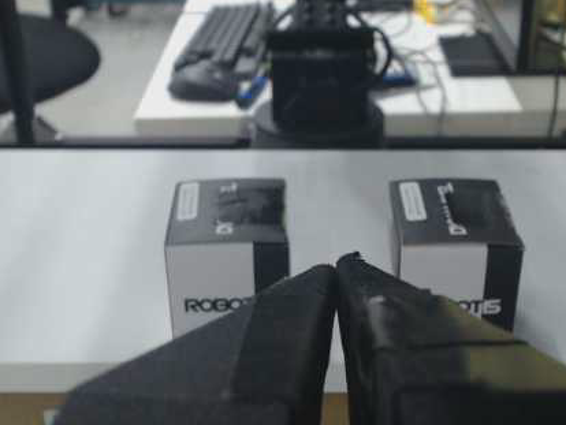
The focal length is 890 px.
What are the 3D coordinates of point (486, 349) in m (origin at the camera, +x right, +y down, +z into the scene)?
(0.024, 0.016, 0.104)

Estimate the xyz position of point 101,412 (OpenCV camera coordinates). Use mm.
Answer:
(-17, 19, 85)

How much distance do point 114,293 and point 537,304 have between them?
0.192 metres

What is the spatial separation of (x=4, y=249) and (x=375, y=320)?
1.193 ft

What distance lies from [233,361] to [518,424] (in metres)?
0.034

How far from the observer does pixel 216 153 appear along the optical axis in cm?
54.2

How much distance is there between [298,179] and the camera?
50.7 centimetres

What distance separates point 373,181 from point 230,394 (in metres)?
0.417

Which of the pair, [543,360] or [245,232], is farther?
[245,232]

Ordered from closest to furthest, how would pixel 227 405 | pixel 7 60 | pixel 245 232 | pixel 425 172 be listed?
pixel 227 405
pixel 245 232
pixel 425 172
pixel 7 60

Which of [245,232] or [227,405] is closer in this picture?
[227,405]

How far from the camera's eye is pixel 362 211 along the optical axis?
0.471 metres

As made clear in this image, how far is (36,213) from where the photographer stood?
0.481 m

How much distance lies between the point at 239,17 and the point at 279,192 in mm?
865

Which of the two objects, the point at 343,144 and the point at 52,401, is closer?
the point at 52,401

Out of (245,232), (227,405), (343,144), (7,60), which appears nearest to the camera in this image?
(227,405)

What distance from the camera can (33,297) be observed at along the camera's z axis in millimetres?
409

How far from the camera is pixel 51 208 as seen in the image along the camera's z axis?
0.487 meters

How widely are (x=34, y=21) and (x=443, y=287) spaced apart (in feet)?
4.347

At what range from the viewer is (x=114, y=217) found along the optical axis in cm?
47.4

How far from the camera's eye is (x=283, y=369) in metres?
0.101

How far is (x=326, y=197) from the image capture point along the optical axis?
48.7 cm

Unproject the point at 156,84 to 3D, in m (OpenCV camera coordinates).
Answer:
(-0.146, -0.148, 1.045)
